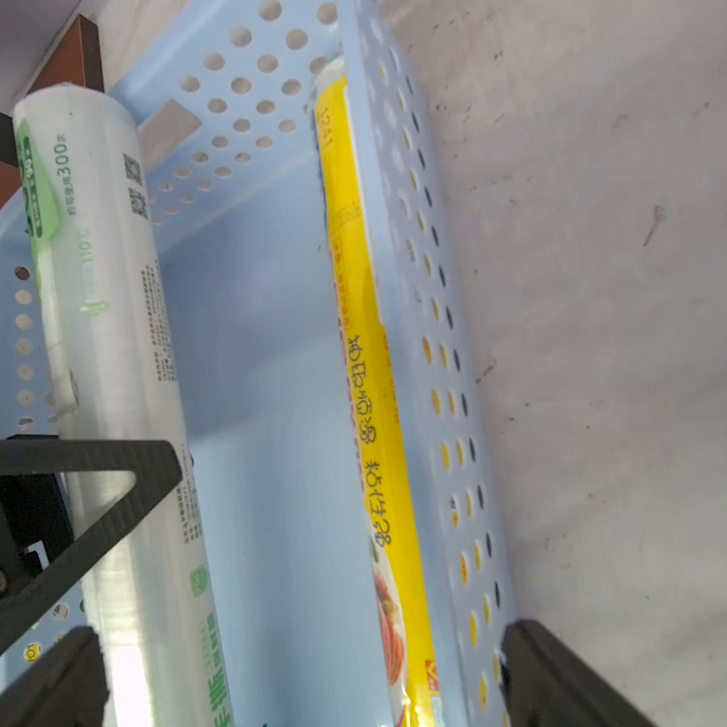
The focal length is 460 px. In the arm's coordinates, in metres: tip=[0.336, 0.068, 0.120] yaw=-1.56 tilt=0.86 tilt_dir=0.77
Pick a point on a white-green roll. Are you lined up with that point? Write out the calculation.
White-green roll: at (169, 723)
Spot straight below the gripper: (427, 581)
Error right in the image ≈ -0.083 m
Error up in the image ≈ -0.053 m
Image right, in the arm's axes = (cos(yaw), sin(yaw)) = (cos(-1.56), sin(-1.56)) = (0.011, -1.000)
Image up, in the arm's axes = (-sin(yaw), cos(yaw)) = (1.000, 0.011)
Move = error right × image right + error up × image up = -0.083 × (0.011, -1.000) + (-0.053) × (1.000, 0.011) = (-0.054, 0.082) m
Goal = tip + move = (0.336, 0.068) + (-0.054, 0.082) = (0.282, 0.150) m
Distance to move = √((-0.054)² + 0.082²) = 0.098 m
Lined up (within 0.02 m)? 0.098 ≥ 0.02, so no
